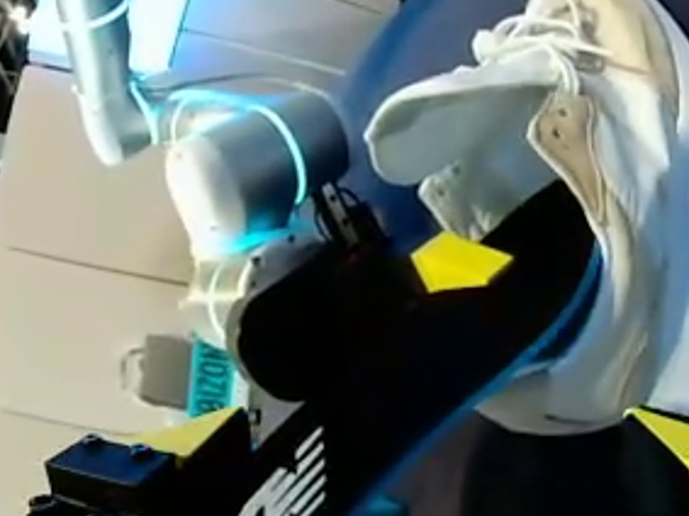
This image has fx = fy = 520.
Point [125, 227] is how far from the camera? Answer in centimetres. A rough figure will do.
=> 217
How far does the camera sit from point [105, 6]? Answer in centimetres. A rough figure will do.
=> 51
From where this photo was taken, how far away is point [278, 27]? Answer in centimetres. A rough figure will do.
=> 242
depth check: point [8, 83] beyond point [334, 281]? Return a boolean.
=> true
